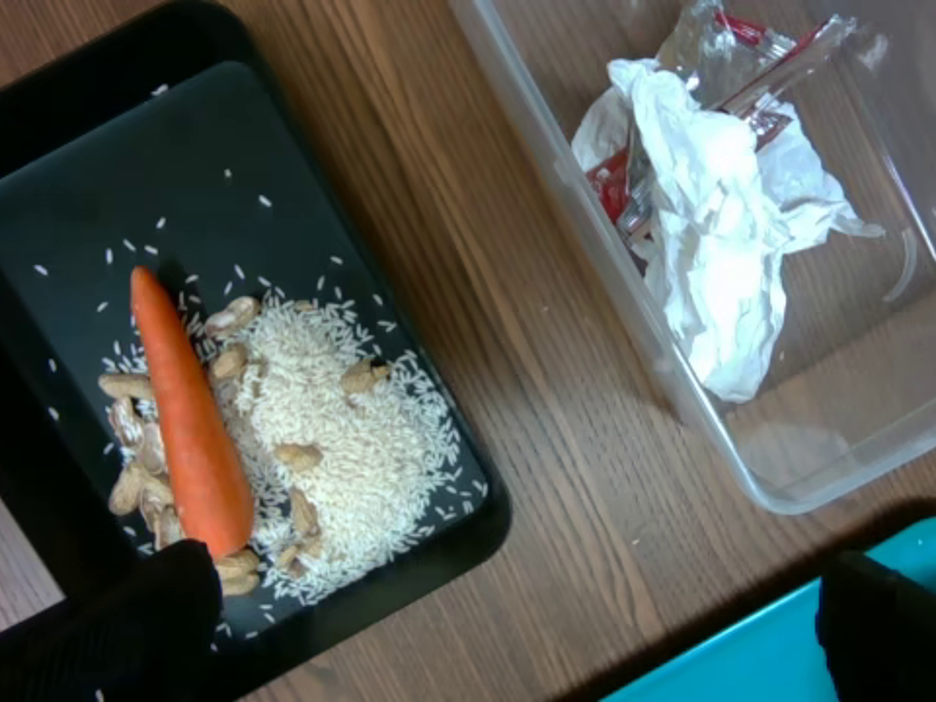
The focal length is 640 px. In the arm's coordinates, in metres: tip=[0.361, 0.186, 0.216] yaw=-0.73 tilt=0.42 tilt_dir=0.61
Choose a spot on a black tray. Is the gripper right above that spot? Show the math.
Black tray: at (86, 155)
Spot straight below the gripper: (472, 402)
Error right in the picture ≈ -0.180 m
Error up in the picture ≈ 0.117 m
Picture right, in the arm's axes = (cos(yaw), sin(yaw)) = (cos(-0.73), sin(-0.73)) = (0.745, -0.667)
Picture up, in the arm's axes = (-sin(yaw), cos(yaw)) = (0.667, 0.745)
Move = error right × picture right + error up × picture up = -0.180 × (0.745, -0.667) + 0.117 × (0.667, 0.745) = (-0.056, 0.207) m
New position = tip + move = (0.361, 0.186) + (-0.056, 0.207) = (0.305, 0.393) m
Distance to move = √((-0.056)² + 0.207²) = 0.214 m
Lined up (within 0.02 m)? 0.214 ≥ 0.02, so no
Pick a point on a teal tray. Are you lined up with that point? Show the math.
Teal tray: at (759, 662)
Spot straight below the gripper: (472, 402)
Error right in the picture ≈ 0.151 m
Error up in the picture ≈ -0.137 m
Picture right, in the arm's axes = (cos(yaw), sin(yaw)) = (cos(-0.73), sin(-0.73)) = (0.745, -0.667)
Picture up, in the arm's axes = (-sin(yaw), cos(yaw)) = (0.667, 0.745)
Move = error right × picture right + error up × picture up = 0.151 × (0.745, -0.667) + (-0.137) × (0.667, 0.745) = (0.021, -0.203) m
New position = tip + move = (0.361, 0.186) + (0.021, -0.203) = (0.382, -0.017) m
Distance to move = √(0.021² + (-0.203)²) = 0.204 m
Lined up (within 0.02 m)? 0.204 ≥ 0.02, so no
